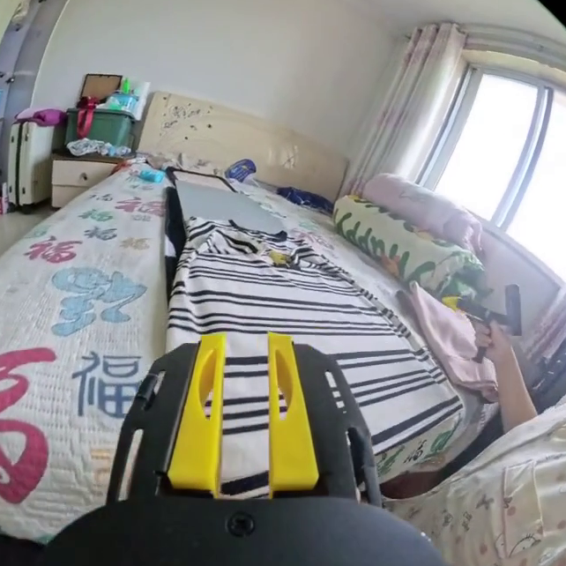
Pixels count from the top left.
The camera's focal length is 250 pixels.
Which is at a greater distance from the camera, the surface at (103, 380) or the surface at (85, 320)?
Answer:
The surface at (85, 320)
Can you tell how far the striped shirt at (288, 296) is from the camera, in m?
Answer:
0.672m
Estimate the camera's range to the surface at (256, 422). Measure in m.
Answer:
0.312m
